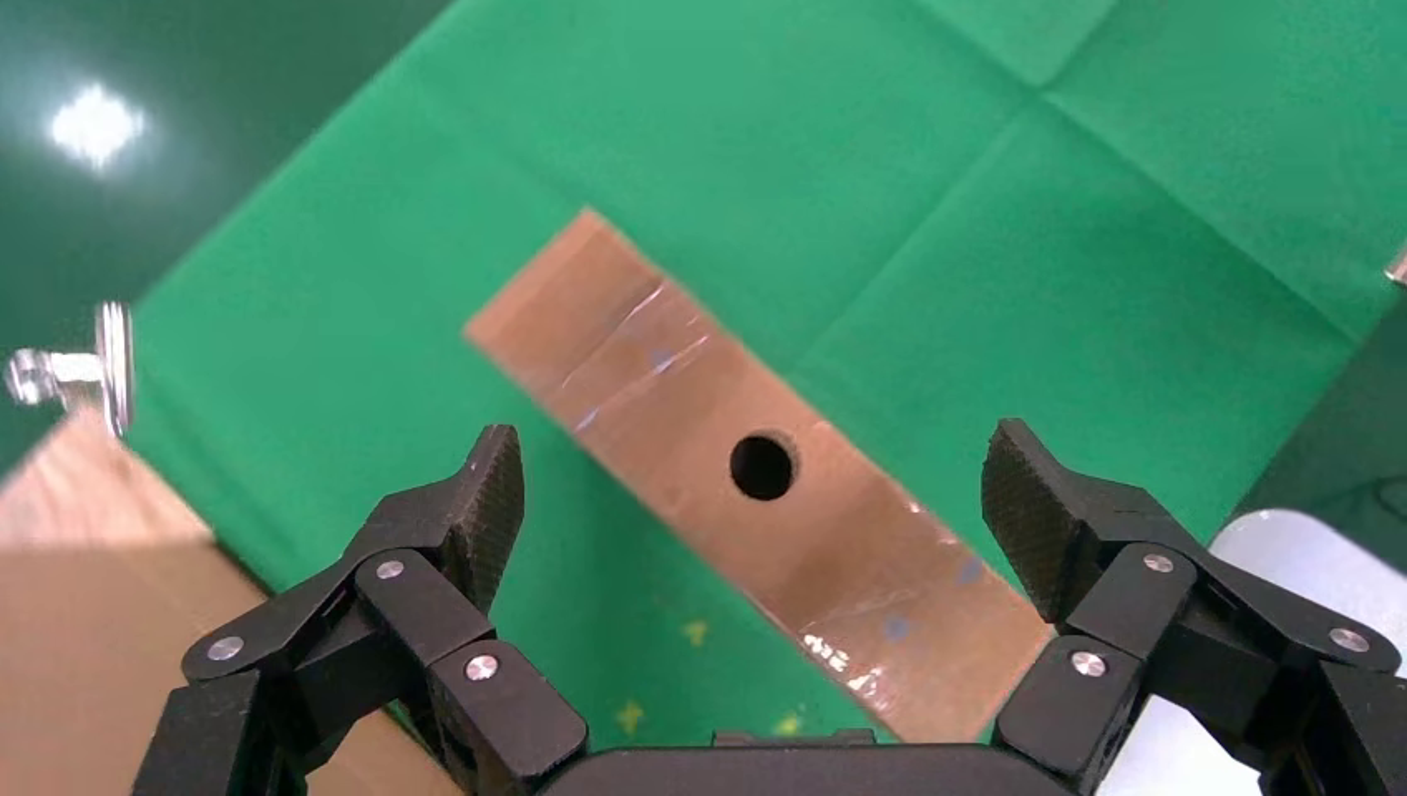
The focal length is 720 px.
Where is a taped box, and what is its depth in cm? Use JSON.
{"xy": [745, 471], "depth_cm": 20.6}
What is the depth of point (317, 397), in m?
0.429
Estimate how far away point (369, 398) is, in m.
0.432
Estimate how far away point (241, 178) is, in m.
0.444
